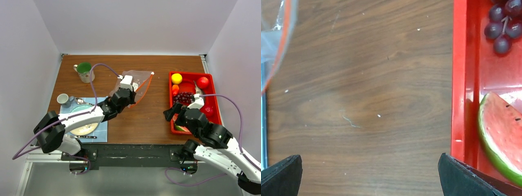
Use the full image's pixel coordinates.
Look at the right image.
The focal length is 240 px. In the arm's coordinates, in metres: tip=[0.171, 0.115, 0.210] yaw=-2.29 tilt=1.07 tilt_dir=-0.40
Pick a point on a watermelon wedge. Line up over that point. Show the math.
Watermelon wedge: at (516, 147)
Where the gripper would land: (443, 159)
Error right in the image ≈ 0.085 m
Error up in the image ≈ 0.013 m
Image right, in the arm's axes = (cos(yaw), sin(yaw)) = (cos(-2.29), sin(-2.29)) = (-0.659, -0.752)
Image up, in the arm's axes = (-sin(yaw), cos(yaw)) = (0.752, -0.659)
Move = error right × image right + error up × image up = 0.085 × (-0.659, -0.752) + 0.013 × (0.752, -0.659) = (-0.046, -0.072) m
New position = tip + move = (0.171, 0.115) + (-0.046, -0.072) = (0.125, 0.043) m
Length of the move = √((-0.046)² + (-0.072)²) = 0.085 m
Lined up to begin with (within 0.02 m)? 0.085 ≥ 0.02, so no
